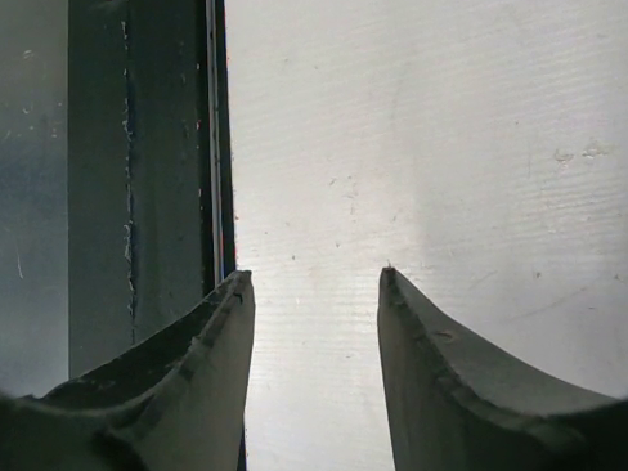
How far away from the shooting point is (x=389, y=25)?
298 mm

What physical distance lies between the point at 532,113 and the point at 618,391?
5.15 inches

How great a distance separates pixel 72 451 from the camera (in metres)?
0.05

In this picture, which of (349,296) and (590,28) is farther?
(349,296)

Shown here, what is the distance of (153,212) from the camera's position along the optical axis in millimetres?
380

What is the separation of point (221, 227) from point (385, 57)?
0.14 meters

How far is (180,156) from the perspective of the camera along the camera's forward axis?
0.37 metres

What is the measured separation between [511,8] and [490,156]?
0.07 metres

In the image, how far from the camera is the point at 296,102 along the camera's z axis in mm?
326

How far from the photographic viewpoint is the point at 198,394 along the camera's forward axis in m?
0.08

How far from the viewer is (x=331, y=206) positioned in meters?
0.31

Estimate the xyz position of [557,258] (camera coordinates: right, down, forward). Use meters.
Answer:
(0.112, 0.010, 0.254)

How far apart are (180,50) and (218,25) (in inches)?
1.32

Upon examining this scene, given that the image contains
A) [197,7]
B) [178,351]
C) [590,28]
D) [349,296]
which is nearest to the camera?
[178,351]

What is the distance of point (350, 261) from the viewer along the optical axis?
306 mm

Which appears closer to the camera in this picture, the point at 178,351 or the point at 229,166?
the point at 178,351

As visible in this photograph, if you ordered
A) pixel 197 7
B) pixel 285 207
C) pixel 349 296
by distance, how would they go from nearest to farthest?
pixel 349 296
pixel 285 207
pixel 197 7

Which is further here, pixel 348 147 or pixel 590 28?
pixel 348 147

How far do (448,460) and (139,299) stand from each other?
345 millimetres

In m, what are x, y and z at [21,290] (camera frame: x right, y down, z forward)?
(-0.236, 0.044, 0.451)

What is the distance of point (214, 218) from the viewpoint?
1.163ft

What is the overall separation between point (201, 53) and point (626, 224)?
0.27 m

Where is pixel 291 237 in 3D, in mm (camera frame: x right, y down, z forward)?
(-13, 1, 325)
